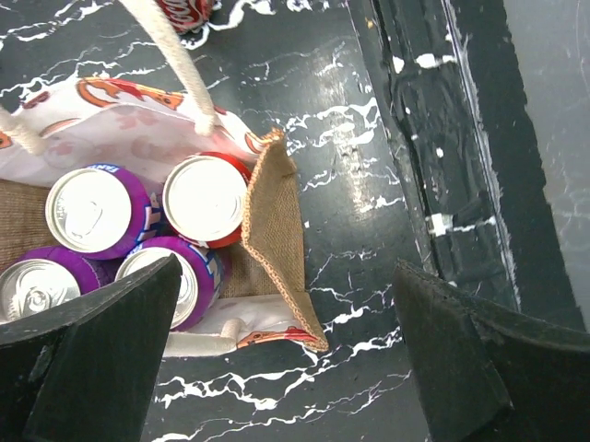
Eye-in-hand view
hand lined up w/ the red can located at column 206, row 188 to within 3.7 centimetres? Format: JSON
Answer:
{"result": false}
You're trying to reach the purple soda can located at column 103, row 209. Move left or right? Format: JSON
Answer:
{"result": "left"}
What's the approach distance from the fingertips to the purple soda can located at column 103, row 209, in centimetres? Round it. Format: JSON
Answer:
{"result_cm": 7}
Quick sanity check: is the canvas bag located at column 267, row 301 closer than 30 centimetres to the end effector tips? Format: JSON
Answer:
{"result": true}
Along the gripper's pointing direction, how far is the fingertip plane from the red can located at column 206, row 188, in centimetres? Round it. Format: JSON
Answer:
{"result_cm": 8}
